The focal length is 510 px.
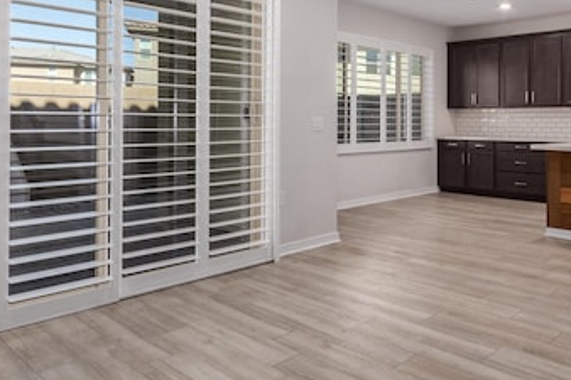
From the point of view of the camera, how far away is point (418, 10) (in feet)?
22.6

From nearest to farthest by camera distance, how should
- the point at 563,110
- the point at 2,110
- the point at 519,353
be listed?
the point at 519,353, the point at 2,110, the point at 563,110

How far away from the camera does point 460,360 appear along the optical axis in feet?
7.98

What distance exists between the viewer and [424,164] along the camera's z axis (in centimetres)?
786

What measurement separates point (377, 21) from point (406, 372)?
563cm

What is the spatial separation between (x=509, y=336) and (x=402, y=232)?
261cm

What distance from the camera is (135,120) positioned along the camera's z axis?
12.1 ft

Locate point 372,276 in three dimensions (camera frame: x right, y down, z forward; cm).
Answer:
(67, 64, 382)

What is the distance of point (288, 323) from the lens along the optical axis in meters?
3.06

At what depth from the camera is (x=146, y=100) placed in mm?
3628

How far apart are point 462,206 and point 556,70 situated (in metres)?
2.47

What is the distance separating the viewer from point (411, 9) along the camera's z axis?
681 centimetres

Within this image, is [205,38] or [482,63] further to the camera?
[482,63]

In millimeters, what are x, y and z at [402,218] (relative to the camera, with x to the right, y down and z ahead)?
(1419, 340, 5936)

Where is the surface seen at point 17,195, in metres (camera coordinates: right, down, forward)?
(-1.47, 0.01, 3.25)

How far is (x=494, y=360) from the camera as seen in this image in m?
2.40

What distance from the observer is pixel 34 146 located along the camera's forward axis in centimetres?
331

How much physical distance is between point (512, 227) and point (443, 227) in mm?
762

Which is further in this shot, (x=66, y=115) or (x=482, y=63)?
(x=482, y=63)

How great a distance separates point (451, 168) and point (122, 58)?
5.73m

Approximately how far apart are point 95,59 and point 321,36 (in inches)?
77.7

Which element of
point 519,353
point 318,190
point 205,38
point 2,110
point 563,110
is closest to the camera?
point 519,353

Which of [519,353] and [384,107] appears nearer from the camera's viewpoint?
[519,353]
